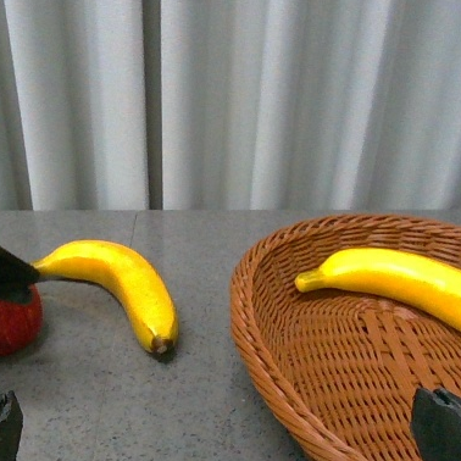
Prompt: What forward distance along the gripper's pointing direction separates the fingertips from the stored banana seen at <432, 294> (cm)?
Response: 24.7cm.

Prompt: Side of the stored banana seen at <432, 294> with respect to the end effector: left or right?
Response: Right.

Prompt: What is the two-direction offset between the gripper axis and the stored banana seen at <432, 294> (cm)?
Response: 19.9cm to the right / 11.7cm down.

